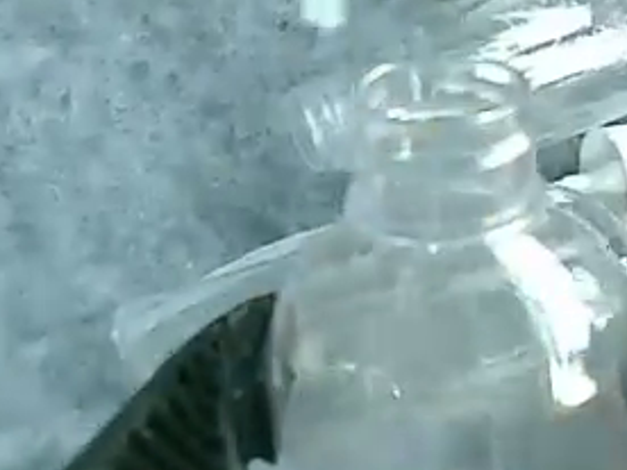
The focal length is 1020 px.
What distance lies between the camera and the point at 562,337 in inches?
4.43

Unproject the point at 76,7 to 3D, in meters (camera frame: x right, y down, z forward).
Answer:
(-0.052, -0.051, 0.236)

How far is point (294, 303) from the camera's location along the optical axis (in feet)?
0.405

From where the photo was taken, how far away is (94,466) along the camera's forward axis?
98 millimetres

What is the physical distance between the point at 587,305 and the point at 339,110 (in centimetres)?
12.8

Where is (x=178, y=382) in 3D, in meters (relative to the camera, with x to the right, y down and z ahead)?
(-0.013, 0.015, 0.111)

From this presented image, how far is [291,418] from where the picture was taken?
0.398 feet

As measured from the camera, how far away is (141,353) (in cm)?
20.8

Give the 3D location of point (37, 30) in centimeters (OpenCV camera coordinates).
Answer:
(-5.9, -4.5, 23.3)

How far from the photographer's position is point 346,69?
0.237 m

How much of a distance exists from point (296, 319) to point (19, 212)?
110mm

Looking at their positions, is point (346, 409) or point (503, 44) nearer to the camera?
point (346, 409)

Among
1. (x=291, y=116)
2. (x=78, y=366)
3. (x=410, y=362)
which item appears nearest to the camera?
(x=410, y=362)

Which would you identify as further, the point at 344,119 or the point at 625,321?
the point at 344,119

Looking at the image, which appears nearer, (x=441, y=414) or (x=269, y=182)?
(x=441, y=414)

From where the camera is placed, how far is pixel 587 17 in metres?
0.250

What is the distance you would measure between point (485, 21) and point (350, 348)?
14.9 cm

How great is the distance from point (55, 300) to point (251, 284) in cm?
3.7

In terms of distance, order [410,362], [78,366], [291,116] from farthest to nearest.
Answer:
[291,116], [78,366], [410,362]

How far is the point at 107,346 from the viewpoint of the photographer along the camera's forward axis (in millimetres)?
208

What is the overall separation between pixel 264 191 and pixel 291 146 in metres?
0.013

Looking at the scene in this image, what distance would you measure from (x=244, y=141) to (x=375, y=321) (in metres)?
0.118

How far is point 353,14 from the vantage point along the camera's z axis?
243mm
